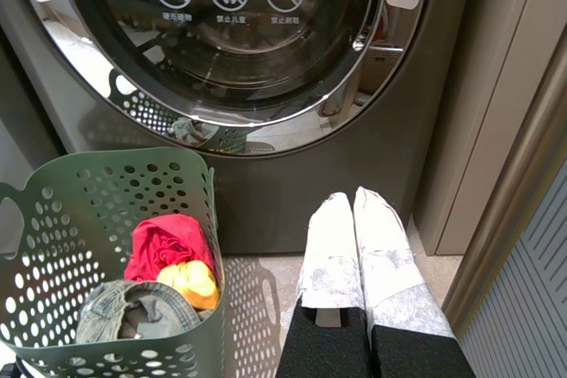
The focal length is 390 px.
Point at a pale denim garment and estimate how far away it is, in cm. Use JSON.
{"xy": [131, 309], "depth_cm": 60.1}
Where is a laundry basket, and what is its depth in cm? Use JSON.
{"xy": [90, 194], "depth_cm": 68.1}
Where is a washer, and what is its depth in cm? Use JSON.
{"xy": [286, 85], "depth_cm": 60.4}
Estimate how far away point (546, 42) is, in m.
0.561
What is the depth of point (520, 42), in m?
0.556
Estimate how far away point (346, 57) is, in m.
0.578
